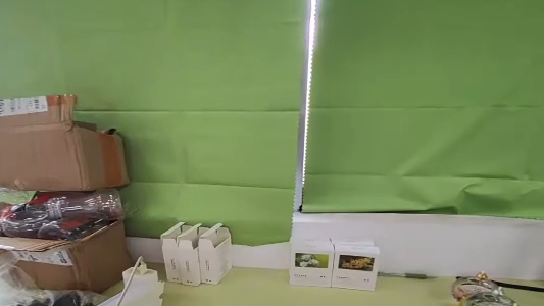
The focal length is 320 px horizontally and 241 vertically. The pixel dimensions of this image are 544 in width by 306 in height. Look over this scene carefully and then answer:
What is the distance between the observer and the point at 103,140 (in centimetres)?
62.3

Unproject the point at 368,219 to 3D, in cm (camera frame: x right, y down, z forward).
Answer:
(19.1, 17.6, 61.7)

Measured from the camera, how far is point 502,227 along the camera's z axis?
0.60 m

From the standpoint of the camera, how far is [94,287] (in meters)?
0.52

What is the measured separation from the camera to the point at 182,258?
551 millimetres

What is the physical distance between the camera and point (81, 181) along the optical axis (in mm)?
553

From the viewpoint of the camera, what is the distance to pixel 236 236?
2.024 ft

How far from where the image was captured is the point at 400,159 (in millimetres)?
686

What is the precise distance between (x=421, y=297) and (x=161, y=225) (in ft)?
1.73

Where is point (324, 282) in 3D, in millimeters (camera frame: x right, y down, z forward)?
(99, 318, 547)

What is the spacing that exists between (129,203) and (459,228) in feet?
2.23

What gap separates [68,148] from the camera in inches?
21.61

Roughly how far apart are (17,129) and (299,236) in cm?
56.7

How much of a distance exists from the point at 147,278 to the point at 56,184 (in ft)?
0.93

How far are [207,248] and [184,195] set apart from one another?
6.31 inches

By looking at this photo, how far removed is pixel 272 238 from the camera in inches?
23.94

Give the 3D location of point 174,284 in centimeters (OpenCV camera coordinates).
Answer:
(-19.0, 33.8, 56.3)
